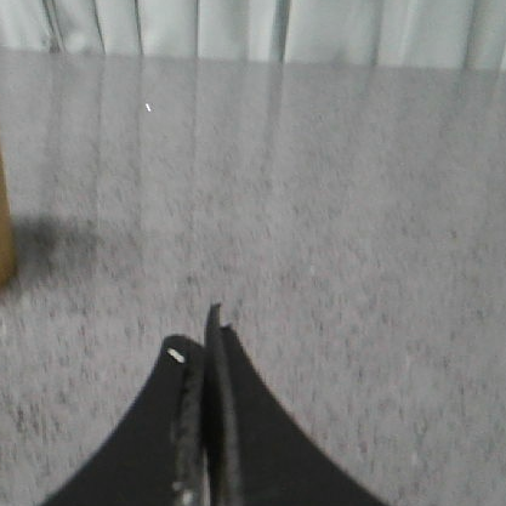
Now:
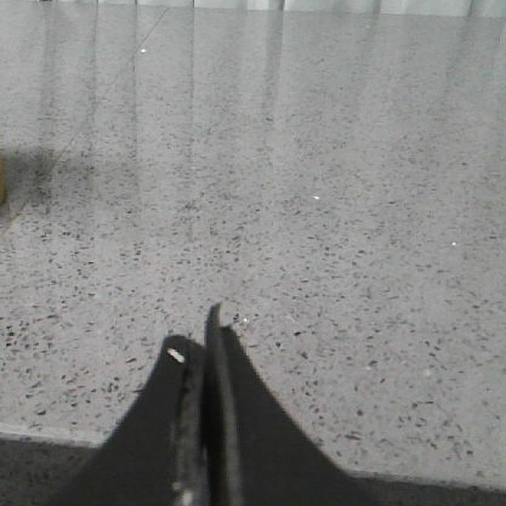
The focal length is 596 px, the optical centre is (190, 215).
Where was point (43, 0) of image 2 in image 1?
[51, 51]
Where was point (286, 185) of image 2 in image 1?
[284, 256]
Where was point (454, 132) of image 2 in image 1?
[445, 199]
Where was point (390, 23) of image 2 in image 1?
[386, 77]
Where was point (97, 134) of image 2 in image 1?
[103, 199]
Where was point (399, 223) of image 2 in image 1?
[391, 299]
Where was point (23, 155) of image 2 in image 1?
[32, 224]
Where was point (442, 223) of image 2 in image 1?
[431, 300]
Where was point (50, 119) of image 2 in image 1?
[58, 184]
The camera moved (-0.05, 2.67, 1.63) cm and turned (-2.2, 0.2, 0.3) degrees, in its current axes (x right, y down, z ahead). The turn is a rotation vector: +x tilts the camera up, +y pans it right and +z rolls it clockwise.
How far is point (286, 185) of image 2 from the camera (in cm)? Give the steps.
In image 1: (284, 256)
Lens distortion: small
Corrected for the turn = (284, 256) rotated by (2.2, -0.2, -0.3) degrees = (282, 233)
Disparity in y = 233 - 185 = 48 px
Pixels from centre = 233 - 215 = 18 px
Depth = (focal length * move down - pixels from centre * move ahead) / disparity = (596 * 2.67 - 18 * 1.63) / 48 = (1591.32 - 29.34) / 48 = 1561.98 / 48 = 32.5 cm
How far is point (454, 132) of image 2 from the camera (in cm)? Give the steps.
In image 1: (445, 199)
Lens distortion: small
Corrected for the turn = (445, 199) rotated by (2.2, -0.2, -0.3) degrees = (443, 175)
Disparity in y = 175 - 132 = 43 px
Pixels from centre = 175 - 215 = -40 px
Depth = (focal length * move down - pixels from centre * move ahead) / disparity = (596 * 2.67 - (-40) * 1.63) / 43 = (1591.32 - (-65.2)) / 43 = 1656.52 / 43 = 38.5 cm
